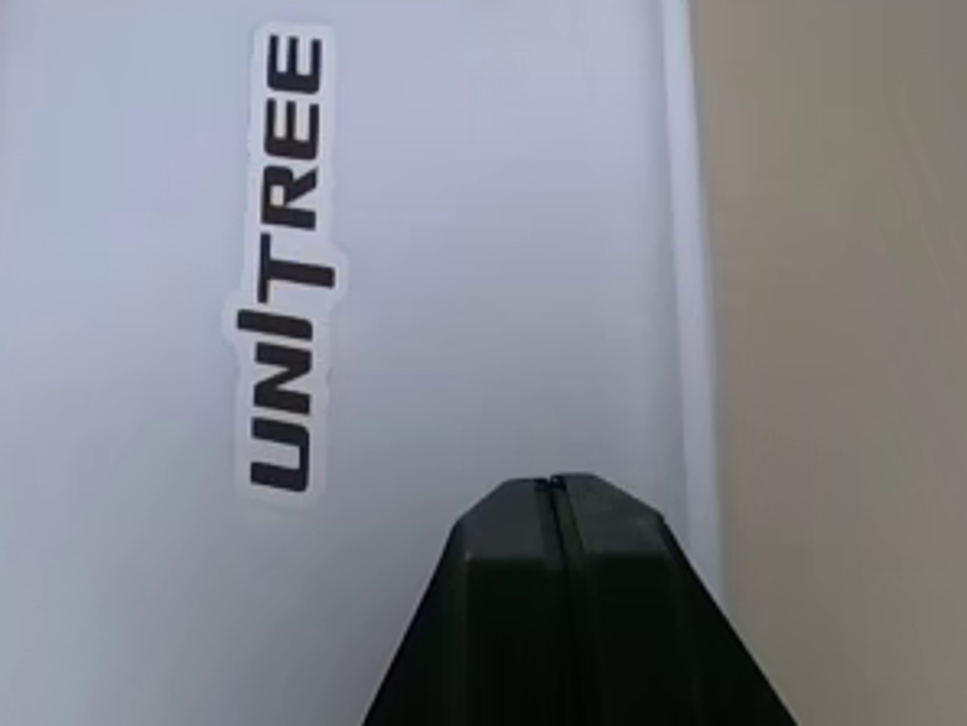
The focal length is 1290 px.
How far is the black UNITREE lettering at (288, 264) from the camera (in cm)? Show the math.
Physical size ≈ 1.1 cm
Edge pixels: (244, 260), (342, 269)
Size in the image = √((342 − 244)² + (269 − 260)²) = 98 px
Distance = focal length × physical size ÷ size in the image = 1290 × 1.1 ÷ 98 = 14.5 cm
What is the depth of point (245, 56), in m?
0.15
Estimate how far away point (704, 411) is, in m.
0.14
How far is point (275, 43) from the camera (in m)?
0.15
